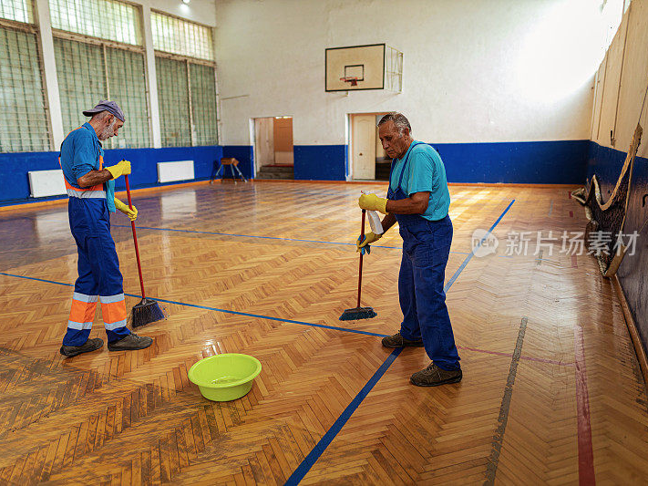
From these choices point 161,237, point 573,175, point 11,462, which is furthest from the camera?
point 573,175

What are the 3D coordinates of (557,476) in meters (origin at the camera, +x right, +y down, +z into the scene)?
(1.07, 1.08, 2.22)

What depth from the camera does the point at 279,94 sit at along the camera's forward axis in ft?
57.3

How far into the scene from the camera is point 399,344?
356cm

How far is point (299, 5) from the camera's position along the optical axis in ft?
54.2

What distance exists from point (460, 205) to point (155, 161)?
32.8 feet

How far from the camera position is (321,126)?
673 inches

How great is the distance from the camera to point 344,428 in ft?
8.45

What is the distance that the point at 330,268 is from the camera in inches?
225

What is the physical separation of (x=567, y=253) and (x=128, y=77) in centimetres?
1335

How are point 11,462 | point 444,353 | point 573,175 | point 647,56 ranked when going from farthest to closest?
point 573,175, point 647,56, point 444,353, point 11,462

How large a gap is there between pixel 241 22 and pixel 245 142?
4.39 m

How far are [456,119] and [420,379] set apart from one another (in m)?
13.7

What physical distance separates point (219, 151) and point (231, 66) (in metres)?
3.27

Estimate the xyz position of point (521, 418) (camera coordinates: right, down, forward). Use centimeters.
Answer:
(110, 97, 267)

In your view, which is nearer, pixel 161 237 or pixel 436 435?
pixel 436 435

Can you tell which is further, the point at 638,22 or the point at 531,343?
the point at 638,22

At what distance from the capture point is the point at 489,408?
276cm

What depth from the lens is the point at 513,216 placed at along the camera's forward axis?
952 cm

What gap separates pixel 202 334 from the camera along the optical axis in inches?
151

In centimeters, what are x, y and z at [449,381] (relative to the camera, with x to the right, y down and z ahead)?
(79, 88, 303)

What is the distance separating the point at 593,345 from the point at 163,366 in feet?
10.4
